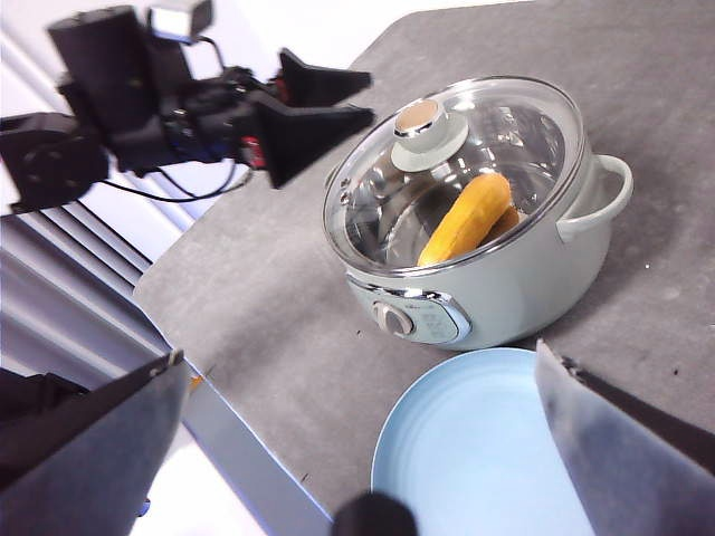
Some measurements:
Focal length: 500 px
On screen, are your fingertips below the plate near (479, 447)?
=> Nope.
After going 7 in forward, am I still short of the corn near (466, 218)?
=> yep
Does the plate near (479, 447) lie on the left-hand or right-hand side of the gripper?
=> I'd say right.
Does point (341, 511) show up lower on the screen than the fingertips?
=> Yep.
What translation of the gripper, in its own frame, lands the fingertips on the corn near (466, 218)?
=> Shift 0.095 m right, 0.056 m down and 0.341 m forward.
